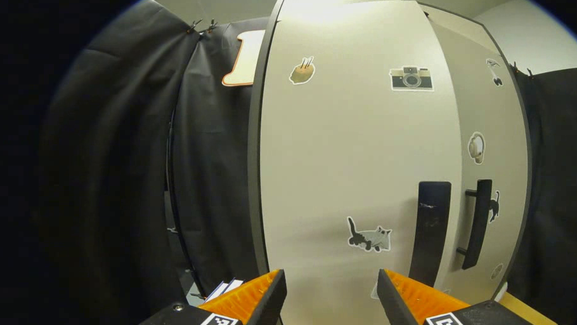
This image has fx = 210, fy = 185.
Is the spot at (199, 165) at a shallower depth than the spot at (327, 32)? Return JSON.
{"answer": false}
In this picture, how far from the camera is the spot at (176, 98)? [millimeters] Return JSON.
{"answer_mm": 649}
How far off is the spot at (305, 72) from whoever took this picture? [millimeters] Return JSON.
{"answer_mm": 271}
